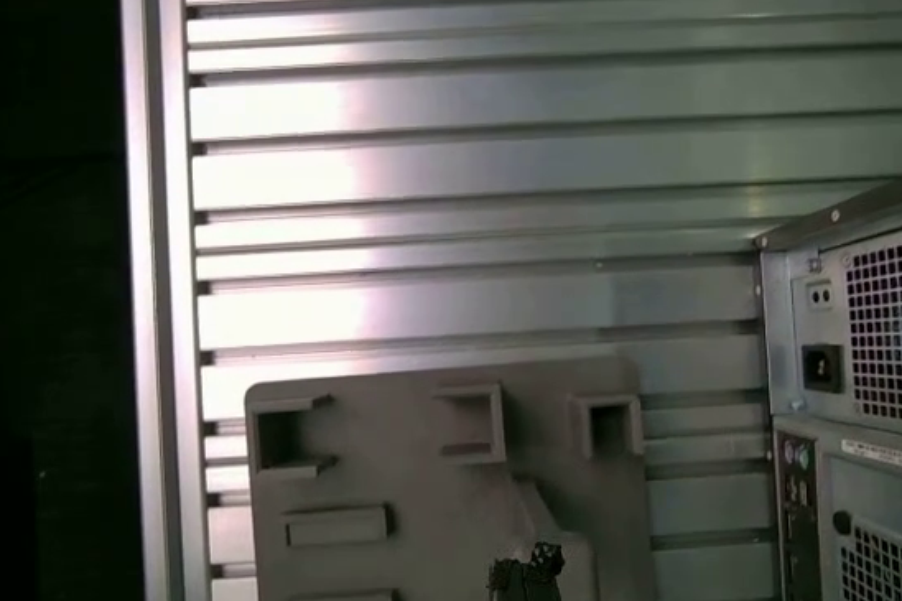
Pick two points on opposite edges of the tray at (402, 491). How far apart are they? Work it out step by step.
Real span: about 21.9 cm
Edge pixels: (254, 529), (649, 502)
Apparent span = sqrt((649 - 254)^2 + (529 - 502)^2) = 396 px
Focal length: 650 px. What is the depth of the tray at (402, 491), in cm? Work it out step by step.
Distance from the camera = focal length * real span / apparent span = 650 * 21.9 / 396 = 35.9 cm
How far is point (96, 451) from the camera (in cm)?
117.4
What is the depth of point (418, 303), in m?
0.370
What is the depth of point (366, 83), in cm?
37.3
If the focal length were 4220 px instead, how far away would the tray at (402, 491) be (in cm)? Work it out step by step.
Distance from the camera = focal length * real span / apparent span = 4220 * 21.9 / 396 = 233.4 cm
